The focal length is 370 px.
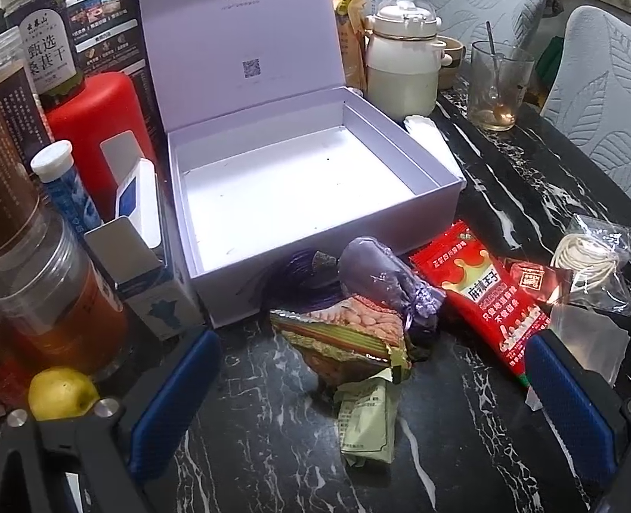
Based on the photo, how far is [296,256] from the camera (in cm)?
25.0

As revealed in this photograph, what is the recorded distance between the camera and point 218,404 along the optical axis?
23.1cm

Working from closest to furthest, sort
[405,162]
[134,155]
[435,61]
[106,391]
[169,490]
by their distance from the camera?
[169,490] < [106,391] < [134,155] < [405,162] < [435,61]

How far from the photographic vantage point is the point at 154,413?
7.4 centimetres

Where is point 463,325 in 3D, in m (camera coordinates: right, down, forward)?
(0.108, 0.053, 0.253)

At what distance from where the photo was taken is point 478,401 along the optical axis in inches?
8.39

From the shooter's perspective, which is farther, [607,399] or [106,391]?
[106,391]

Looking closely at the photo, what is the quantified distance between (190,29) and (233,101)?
0.098 m

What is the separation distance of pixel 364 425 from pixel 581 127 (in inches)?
21.10

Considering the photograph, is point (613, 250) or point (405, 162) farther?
point (405, 162)

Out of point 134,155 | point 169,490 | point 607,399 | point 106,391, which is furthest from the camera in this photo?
point 134,155

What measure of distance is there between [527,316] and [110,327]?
300mm

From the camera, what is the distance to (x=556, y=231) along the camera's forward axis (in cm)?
30.3

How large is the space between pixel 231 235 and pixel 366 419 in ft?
0.707

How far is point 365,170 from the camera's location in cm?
38.1

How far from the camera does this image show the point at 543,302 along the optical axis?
0.238 meters

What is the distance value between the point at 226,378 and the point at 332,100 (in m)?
0.335

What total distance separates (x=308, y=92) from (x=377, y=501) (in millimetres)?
405

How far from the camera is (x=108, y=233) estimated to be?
184mm

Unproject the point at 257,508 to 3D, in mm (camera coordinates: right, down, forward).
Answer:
(-41, 153, 183)

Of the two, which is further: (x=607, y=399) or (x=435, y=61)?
(x=435, y=61)

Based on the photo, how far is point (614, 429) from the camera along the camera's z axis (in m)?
0.051

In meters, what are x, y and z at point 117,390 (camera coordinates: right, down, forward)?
(-0.153, 0.103, 0.237)
